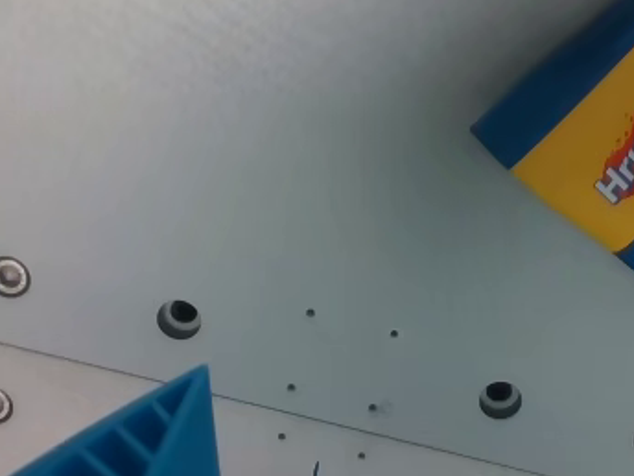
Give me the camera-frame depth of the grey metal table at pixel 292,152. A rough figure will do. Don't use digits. Forty-four centimetres.
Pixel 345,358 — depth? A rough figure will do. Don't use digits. Forty-seven centimetres.
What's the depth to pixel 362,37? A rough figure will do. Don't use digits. Forty-three centimetres.
